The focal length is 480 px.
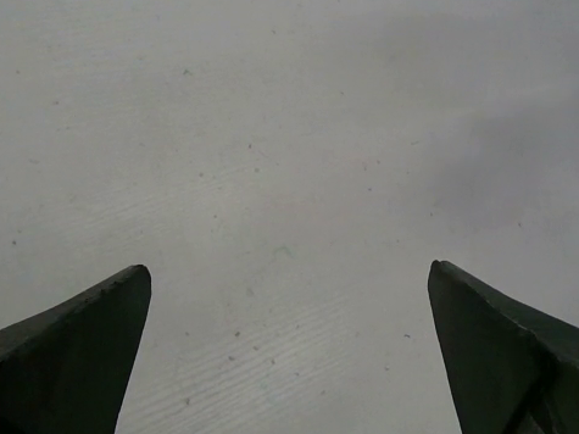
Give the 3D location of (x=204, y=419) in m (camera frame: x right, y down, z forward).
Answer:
(-0.053, 0.126, 0.304)

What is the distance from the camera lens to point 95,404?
0.114m

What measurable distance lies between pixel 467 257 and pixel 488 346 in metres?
0.344

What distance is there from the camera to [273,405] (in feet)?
1.064

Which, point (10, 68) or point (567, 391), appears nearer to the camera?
point (567, 391)

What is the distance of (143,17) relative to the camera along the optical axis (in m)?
0.338

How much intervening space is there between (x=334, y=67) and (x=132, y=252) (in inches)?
8.90

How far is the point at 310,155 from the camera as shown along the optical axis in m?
0.374

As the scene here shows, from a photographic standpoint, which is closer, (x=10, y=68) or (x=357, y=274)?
(x=10, y=68)

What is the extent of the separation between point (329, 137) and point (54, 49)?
0.674ft

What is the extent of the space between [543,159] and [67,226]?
463 mm

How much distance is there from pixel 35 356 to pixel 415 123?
392mm

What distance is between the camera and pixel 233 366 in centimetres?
31.8

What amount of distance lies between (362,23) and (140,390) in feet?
1.145

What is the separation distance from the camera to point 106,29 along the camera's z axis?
325 mm

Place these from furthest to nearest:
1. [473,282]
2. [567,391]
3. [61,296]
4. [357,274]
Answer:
[357,274] → [61,296] → [473,282] → [567,391]

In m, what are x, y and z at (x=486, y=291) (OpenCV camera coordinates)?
(0.048, 0.018, 0.114)

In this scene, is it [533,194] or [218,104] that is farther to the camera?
[533,194]

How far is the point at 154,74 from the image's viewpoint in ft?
1.094

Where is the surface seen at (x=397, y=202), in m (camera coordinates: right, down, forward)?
(0.093, -0.012, 0.402)

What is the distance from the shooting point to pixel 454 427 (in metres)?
0.381

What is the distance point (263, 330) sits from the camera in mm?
331

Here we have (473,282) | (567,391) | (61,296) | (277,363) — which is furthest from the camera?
(277,363)
